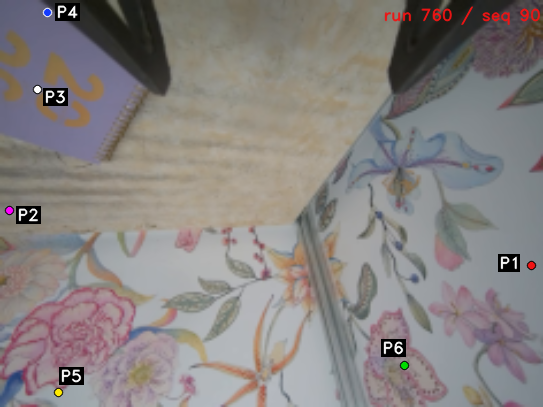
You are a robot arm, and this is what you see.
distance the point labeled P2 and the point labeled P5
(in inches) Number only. 9.8
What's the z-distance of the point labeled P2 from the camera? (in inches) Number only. 13.0
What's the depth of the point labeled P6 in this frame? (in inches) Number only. 13.1
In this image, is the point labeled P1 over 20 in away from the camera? no
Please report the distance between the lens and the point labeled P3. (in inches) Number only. 7.7
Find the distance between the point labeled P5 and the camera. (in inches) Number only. 12.9
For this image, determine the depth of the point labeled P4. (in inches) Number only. 6.3
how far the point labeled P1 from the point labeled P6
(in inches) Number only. 8.6
